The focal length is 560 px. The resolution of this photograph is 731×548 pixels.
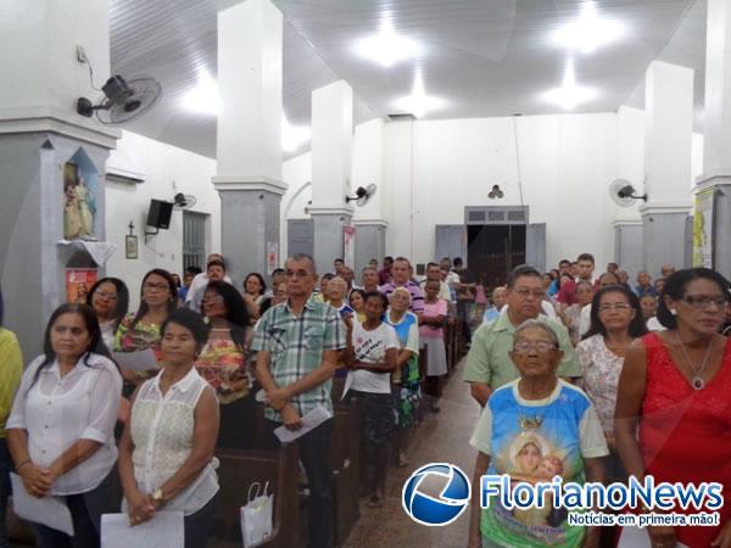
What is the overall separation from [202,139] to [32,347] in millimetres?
2877

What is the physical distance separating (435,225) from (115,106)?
5.79 meters

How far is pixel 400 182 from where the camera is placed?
774 cm

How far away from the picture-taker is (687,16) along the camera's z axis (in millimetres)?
2094

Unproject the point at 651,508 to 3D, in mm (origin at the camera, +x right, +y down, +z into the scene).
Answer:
(475, 390, 928)

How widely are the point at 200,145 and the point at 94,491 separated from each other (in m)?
4.10

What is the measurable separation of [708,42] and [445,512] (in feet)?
8.07

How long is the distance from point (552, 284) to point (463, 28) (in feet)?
7.17

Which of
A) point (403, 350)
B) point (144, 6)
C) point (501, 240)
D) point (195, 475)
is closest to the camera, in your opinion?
point (195, 475)

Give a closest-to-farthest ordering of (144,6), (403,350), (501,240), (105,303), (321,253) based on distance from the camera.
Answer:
(105,303) < (403,350) < (144,6) < (321,253) < (501,240)

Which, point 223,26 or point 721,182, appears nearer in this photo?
point 721,182

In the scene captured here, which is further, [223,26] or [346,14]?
[223,26]

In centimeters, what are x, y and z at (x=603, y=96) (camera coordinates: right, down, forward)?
(119, -89, 280)

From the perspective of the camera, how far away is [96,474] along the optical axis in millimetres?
1236

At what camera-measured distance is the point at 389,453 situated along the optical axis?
2.00m

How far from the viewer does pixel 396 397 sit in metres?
2.12

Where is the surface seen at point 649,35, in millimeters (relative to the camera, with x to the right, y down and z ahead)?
(1008, -844, 1979)

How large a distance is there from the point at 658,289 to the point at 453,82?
155cm

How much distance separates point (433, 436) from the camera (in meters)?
1.77

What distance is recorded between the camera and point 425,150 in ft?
24.3

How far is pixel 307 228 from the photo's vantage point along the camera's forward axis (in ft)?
25.7

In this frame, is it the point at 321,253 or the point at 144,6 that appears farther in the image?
the point at 321,253

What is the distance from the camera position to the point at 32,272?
2275 mm
